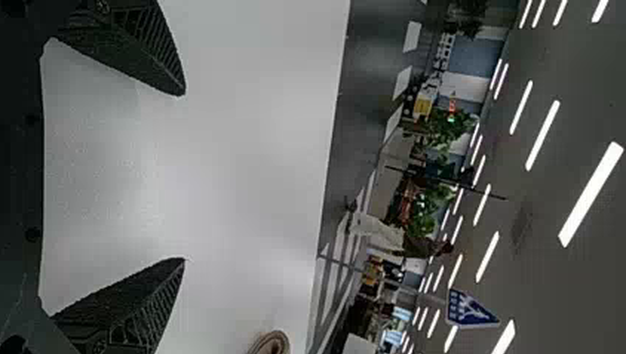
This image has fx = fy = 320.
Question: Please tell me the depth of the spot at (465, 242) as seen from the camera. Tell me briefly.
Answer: The spot at (465, 242) appears at a camera distance of 28.4 ft.

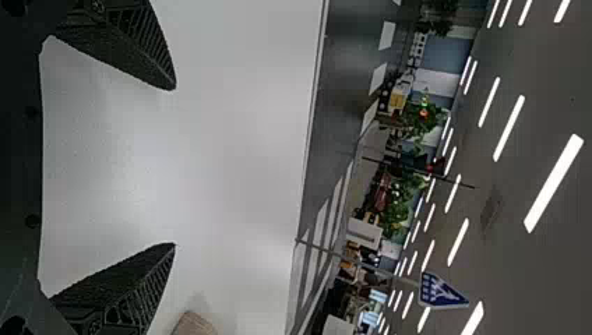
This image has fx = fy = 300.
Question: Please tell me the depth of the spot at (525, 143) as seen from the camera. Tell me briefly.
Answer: The spot at (525, 143) appears at a camera distance of 14.9 ft.

